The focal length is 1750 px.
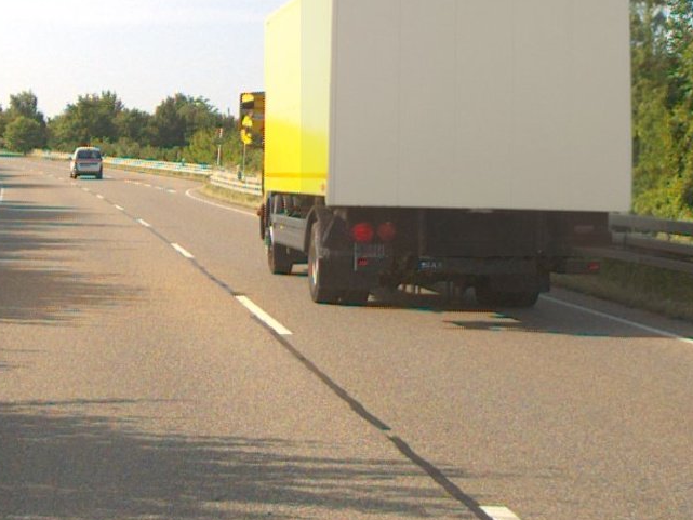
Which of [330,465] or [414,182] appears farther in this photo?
[414,182]

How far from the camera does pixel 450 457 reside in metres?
9.37

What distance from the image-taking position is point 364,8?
15622 millimetres

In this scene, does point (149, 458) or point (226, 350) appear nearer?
point (149, 458)

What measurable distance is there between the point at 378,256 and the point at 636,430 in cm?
728

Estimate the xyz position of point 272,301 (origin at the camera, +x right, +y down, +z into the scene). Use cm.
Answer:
(-81, 42, 1923)

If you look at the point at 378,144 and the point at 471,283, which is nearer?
the point at 378,144

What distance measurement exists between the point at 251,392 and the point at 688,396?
300 centimetres

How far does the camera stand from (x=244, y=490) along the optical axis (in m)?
8.28

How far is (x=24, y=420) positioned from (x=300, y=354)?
165 inches

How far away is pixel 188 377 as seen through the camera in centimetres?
1232

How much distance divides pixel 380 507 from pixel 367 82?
1003 cm

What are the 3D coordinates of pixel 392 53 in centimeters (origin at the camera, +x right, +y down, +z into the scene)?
(40, -173, 1545)

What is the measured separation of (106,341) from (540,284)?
514 cm

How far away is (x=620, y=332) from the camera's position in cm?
1661

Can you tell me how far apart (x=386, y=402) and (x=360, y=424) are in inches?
34.3

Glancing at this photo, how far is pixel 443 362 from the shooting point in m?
13.9

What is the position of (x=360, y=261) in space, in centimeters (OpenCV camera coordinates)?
(13, 1, 1766)

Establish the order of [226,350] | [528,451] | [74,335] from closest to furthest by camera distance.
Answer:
[528,451], [226,350], [74,335]

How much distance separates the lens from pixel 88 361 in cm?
1320

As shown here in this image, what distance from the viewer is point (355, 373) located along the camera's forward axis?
12.8m

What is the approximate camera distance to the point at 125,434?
978cm

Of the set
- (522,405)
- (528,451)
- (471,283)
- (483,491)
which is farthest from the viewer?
(471,283)
